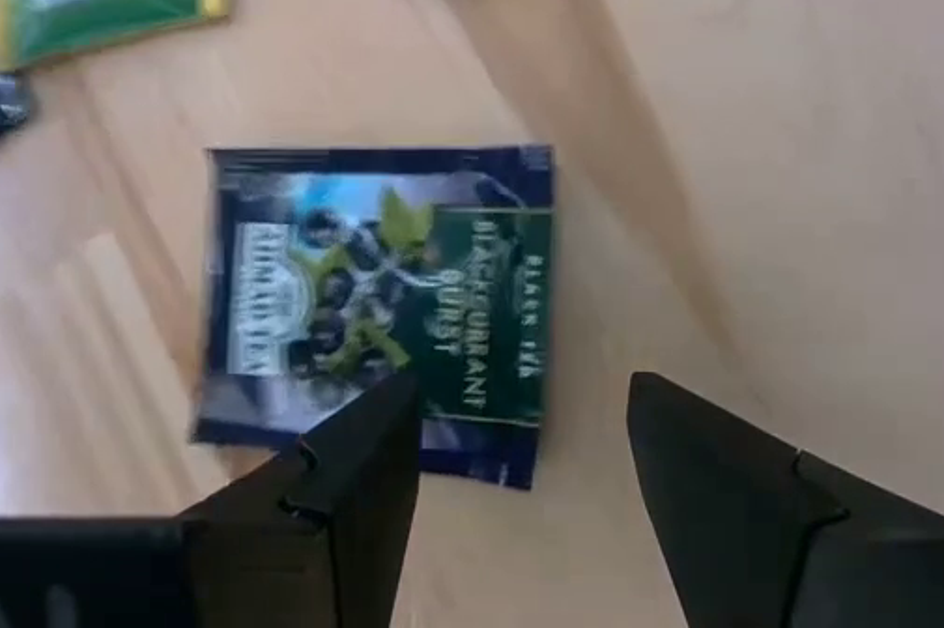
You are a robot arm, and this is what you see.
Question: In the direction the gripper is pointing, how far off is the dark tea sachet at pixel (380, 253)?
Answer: 2.5 cm

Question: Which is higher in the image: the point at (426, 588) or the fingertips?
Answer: the fingertips

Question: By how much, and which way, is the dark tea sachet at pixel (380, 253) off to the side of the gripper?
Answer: 3.2 cm to the left

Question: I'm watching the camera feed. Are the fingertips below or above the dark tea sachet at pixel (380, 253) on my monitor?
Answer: below

